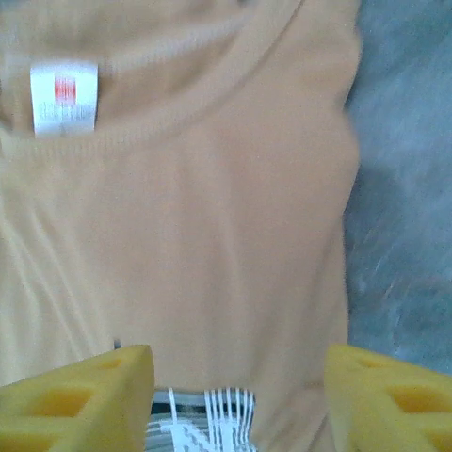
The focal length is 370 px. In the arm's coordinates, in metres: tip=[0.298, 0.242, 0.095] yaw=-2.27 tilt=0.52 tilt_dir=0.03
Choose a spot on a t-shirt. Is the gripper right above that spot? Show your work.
T-shirt: at (175, 228)
Where the gripper would land: (295, 294)
Gap right in the picture ≈ -0.057 m
Gap up in the picture ≈ 0.027 m
Picture right, in the arm's axes = (cos(yaw), sin(yaw)) = (cos(-2.27), sin(-2.27)) = (-0.644, -0.765)
Picture up, in the arm's axes = (-sin(yaw), cos(yaw)) = (0.765, -0.644)
Move = gap right × picture right + gap up × picture up = -0.057 × (-0.644, -0.765) + 0.027 × (0.765, -0.644) = (0.057, 0.026) m
New position = tip + move = (0.298, 0.242) + (0.057, 0.026) = (0.355, 0.268) m
Distance to move = √(0.057² + 0.026²) = 0.063 m
Lined up (within 0.02 m)? 0.063 ≥ 0.02, so no
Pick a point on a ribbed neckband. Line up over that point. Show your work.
Ribbed neckband: at (272, 14)
Where the gripper would land: (295, 294)
Gap right in the picture ≈ -0.011 m
Gap up in the picture ≈ 0.119 m
Picture right, in the arm's axes = (cos(yaw), sin(yaw)) = (cos(-2.27), sin(-2.27)) = (-0.644, -0.765)
Picture up, in the arm's axes = (-sin(yaw), cos(yaw)) = (0.765, -0.644)
Move = gap right × picture right + gap up × picture up = -0.011 × (-0.644, -0.765) + 0.119 × (0.765, -0.644) = (0.098, -0.068) m
New position = tip + move = (0.298, 0.242) + (0.098, -0.068) = (0.396, 0.174) m
Distance to move = √(0.098² + (-0.068)²) = 0.119 m
Lined up to begin with (within 0.02 m)? 0.119 ≥ 0.02, so no
